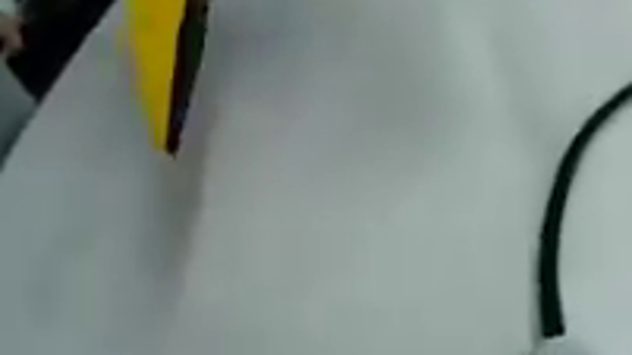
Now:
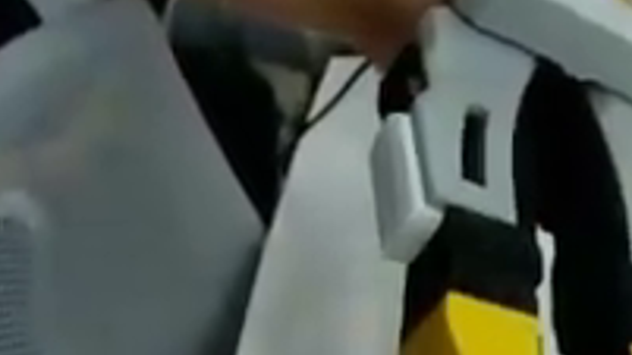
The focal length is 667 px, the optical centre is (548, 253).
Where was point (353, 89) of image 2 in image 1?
out of view
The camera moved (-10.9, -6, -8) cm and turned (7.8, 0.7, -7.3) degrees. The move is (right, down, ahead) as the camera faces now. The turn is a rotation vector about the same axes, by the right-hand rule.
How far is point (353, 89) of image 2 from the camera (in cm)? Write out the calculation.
In image 1: out of view, so can't triangulate
Depth by eye ~ 56.0 cm
